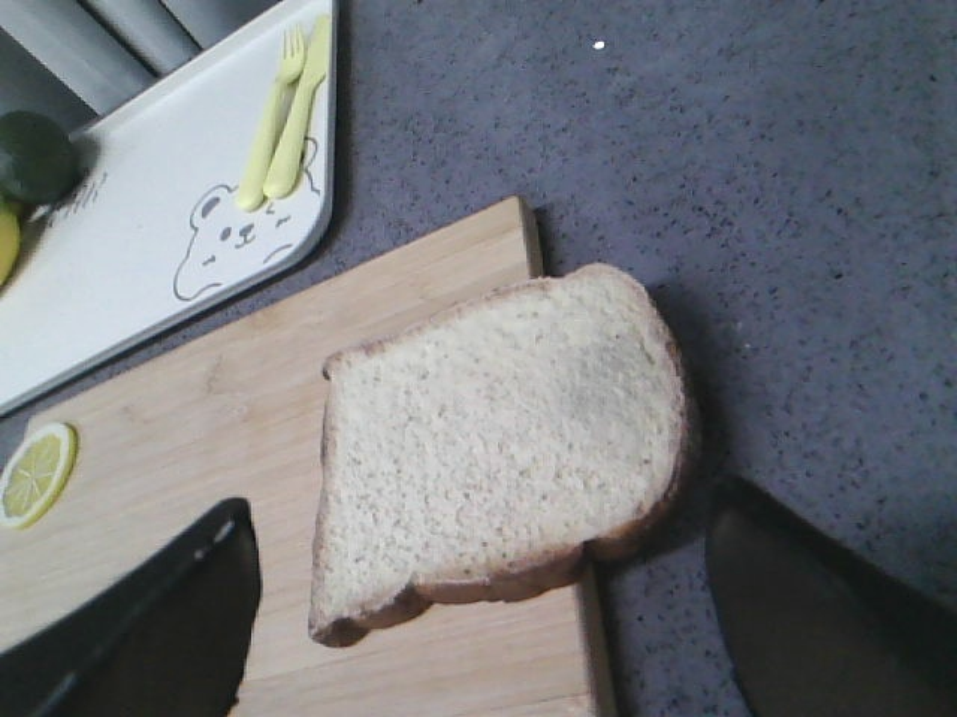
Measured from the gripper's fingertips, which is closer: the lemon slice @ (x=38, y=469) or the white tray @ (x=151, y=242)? The lemon slice
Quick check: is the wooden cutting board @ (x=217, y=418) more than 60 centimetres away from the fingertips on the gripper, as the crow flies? Nope
